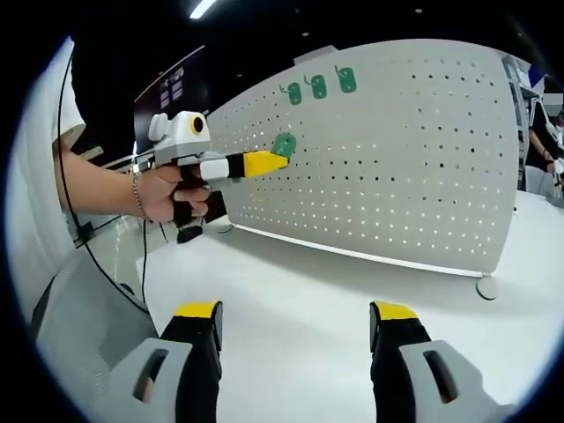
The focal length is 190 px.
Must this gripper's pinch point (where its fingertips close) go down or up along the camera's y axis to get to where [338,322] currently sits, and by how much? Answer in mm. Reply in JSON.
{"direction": "down", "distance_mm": 86}

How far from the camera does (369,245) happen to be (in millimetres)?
317

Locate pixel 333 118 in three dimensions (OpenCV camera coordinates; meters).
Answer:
(0.066, -0.159, 0.268)

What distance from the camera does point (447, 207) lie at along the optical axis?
20.5cm

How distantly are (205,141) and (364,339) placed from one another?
33.6 cm

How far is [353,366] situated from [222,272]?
30.7 cm

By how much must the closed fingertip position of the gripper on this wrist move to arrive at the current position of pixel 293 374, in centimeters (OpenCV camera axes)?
(-1.0, 11.9, 2.4)

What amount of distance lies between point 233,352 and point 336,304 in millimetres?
160

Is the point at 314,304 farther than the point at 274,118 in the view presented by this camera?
No

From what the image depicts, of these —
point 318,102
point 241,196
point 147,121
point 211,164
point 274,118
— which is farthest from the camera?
point 147,121

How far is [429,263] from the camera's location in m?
0.250

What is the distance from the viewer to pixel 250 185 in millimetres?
464

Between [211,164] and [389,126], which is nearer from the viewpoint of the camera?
[211,164]

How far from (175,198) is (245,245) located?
27.5cm

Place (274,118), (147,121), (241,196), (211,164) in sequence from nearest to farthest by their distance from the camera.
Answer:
1. (211,164)
2. (274,118)
3. (241,196)
4. (147,121)

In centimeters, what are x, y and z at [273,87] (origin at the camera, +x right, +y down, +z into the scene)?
(-3.8, -25.7, 30.6)

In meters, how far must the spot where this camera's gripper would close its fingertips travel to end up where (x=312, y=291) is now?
0.167

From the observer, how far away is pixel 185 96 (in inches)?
22.44

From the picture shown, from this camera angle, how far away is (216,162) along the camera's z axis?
186 mm

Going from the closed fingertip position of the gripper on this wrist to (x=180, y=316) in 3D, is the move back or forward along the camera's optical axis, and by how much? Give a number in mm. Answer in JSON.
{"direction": "back", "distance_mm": 54}

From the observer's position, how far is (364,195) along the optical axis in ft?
0.951

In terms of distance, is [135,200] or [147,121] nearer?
[135,200]

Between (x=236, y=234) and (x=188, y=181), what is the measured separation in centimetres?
34.6

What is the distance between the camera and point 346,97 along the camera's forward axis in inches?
9.38

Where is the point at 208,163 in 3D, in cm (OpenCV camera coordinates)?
(-9.2, -5.8, 18.4)

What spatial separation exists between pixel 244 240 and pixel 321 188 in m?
0.270

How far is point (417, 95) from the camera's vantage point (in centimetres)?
17.2
